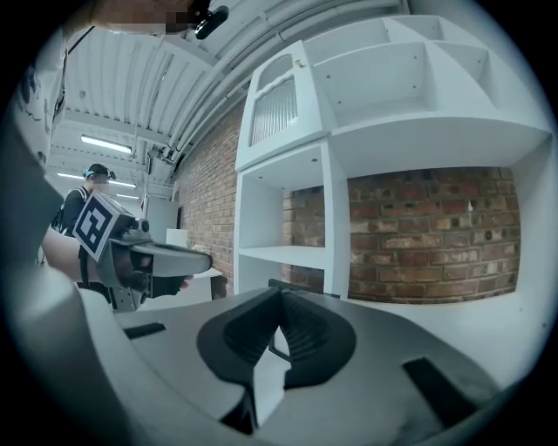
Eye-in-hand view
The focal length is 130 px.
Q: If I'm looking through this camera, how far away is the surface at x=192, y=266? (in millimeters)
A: 141 mm.
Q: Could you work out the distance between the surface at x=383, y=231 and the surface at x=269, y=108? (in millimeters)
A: 590 mm.
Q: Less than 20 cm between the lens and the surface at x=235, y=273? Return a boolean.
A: False
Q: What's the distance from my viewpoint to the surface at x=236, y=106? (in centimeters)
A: 121.8 cm.
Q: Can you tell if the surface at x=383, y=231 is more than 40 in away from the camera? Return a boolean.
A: False
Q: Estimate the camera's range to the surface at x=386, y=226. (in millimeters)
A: 396 mm.
